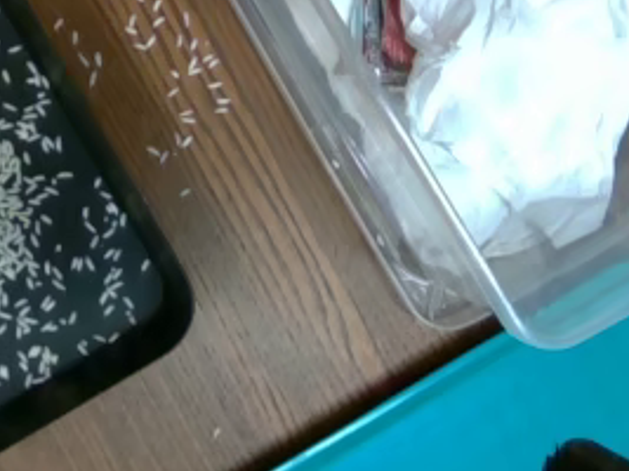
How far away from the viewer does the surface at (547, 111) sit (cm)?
About 35.6 cm

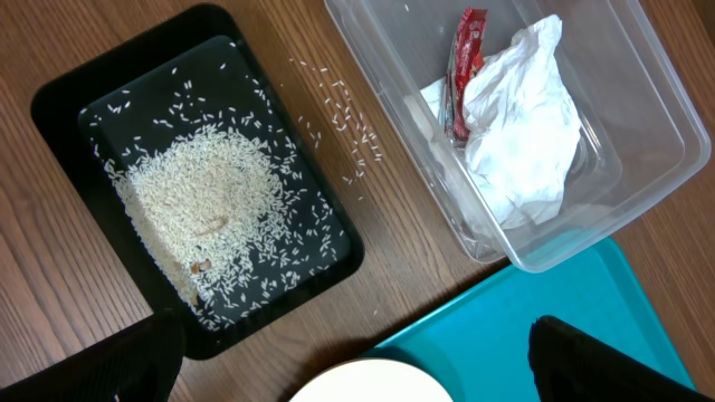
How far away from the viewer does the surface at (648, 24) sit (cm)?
About 28.2 cm

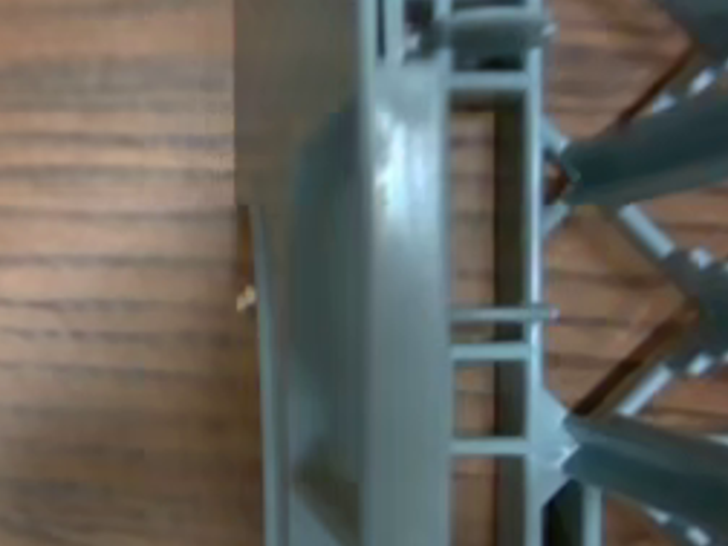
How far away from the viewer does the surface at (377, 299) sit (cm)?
About 10.3 cm

